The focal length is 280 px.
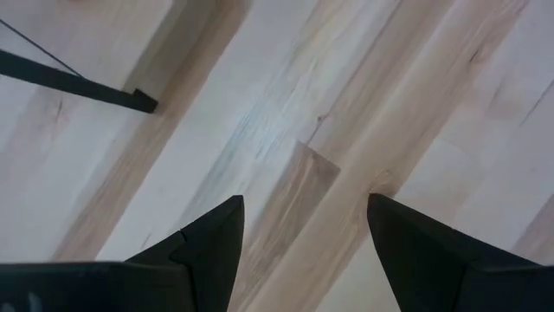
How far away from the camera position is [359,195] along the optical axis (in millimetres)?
214

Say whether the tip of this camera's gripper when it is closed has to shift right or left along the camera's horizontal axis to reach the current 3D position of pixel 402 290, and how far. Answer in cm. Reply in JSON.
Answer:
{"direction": "right", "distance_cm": 2.6}

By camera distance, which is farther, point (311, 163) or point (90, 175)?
point (90, 175)

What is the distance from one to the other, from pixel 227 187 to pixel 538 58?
24.8 centimetres

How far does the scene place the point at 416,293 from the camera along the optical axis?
0.245 feet

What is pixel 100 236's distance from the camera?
0.241 m

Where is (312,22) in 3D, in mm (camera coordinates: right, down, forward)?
(26, -107, 219)

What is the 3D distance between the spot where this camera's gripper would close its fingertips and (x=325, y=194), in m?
0.111

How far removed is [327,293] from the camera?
0.216 meters

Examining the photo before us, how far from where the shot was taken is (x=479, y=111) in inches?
8.00

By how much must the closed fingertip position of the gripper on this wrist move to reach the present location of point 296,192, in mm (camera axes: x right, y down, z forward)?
(3, 8, 110)

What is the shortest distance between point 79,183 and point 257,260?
0.170 m

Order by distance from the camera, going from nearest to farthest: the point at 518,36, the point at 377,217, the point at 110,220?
the point at 377,217
the point at 518,36
the point at 110,220

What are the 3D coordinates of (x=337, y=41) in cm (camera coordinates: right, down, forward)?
(4.5, -9.1, 21.7)

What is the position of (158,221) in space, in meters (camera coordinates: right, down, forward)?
(-0.101, 0.052, 0.234)

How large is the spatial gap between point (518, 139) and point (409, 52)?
100mm

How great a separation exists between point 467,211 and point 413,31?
0.140 m

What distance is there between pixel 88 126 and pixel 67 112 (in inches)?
1.00

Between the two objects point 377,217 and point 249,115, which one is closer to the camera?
point 377,217

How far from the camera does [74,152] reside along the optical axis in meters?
0.244

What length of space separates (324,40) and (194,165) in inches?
5.68

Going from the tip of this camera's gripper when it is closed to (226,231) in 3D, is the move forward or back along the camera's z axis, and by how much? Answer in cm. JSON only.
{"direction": "back", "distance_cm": 2.9}

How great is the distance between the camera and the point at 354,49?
215mm

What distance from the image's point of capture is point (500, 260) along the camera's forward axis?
0.190ft

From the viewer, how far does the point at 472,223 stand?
0.203m

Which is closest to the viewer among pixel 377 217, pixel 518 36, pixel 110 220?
pixel 377 217

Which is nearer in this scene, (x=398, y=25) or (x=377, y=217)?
(x=377, y=217)
